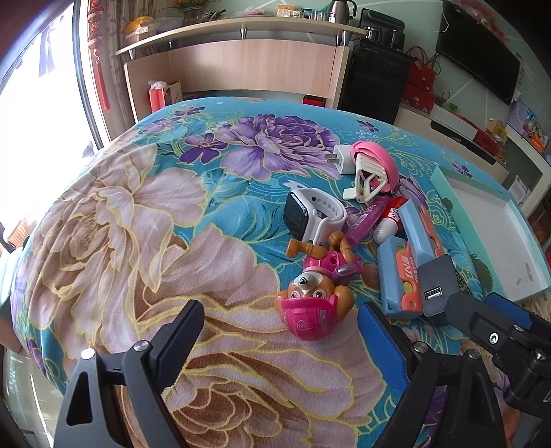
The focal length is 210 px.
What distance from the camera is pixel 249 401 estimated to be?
10.2cm

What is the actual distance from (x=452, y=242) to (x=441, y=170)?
0.450 feet

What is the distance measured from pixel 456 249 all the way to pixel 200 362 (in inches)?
11.00

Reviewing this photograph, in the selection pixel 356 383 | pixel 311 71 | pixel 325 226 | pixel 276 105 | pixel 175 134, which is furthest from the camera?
pixel 311 71

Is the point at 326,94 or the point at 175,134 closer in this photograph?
the point at 175,134

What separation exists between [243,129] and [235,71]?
1283 mm

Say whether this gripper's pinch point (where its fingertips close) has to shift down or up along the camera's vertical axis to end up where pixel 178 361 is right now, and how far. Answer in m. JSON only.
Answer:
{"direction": "down", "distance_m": 0.018}

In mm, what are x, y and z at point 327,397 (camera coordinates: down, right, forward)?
(96, 30, 105)

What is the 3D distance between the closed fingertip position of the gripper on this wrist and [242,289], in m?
0.031

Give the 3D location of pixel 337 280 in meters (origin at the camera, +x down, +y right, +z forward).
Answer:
(0.023, 0.037, 0.130)

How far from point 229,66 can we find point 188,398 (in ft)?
5.354

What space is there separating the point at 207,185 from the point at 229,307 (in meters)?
0.134

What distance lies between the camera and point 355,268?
131 mm

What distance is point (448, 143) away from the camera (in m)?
1.012

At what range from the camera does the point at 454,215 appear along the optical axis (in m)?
0.213

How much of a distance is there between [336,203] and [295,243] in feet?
0.224

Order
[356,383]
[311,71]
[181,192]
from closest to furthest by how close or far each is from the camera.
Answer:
1. [356,383]
2. [181,192]
3. [311,71]

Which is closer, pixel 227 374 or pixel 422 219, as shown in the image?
pixel 227 374

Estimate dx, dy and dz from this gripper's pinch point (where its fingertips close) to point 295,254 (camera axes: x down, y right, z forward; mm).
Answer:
(-28, 11, 6)

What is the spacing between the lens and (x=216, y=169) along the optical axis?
230mm

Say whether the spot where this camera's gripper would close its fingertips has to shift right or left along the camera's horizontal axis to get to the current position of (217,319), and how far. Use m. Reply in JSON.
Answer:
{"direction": "left", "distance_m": 0.042}

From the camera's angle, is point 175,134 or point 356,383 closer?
point 356,383

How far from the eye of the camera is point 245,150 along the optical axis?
25.6 centimetres

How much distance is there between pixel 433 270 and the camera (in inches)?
4.93

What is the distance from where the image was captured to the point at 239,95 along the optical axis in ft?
4.499

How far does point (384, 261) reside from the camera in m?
0.155

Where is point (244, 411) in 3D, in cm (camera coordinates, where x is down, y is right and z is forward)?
(10.2, -2.1, 9.7)
